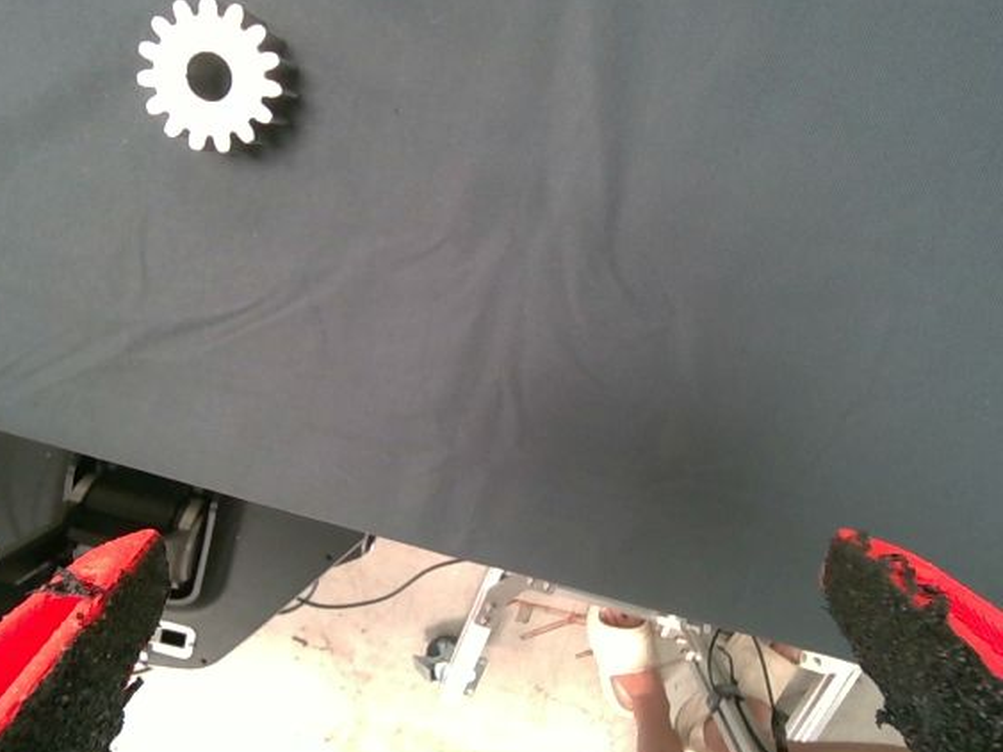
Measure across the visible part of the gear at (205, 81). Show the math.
Actual size ~ 5.0 cm
Edges: (180, 132), (242, 9)
Size in the image = sqrt((242 - 180)**2 + (132 - 9)**2) = 138 px
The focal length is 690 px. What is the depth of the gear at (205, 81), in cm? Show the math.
Depth = focal length * actual size / size in the image = 690 * 5.0 / 138 = 25.0 cm
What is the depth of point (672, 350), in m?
0.307
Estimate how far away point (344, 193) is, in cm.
28.2
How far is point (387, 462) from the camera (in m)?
0.313
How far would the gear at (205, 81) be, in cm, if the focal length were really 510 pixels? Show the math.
Depth = focal length * actual size / size in the image = 510 * 5.0 / 138 = 18.5 cm
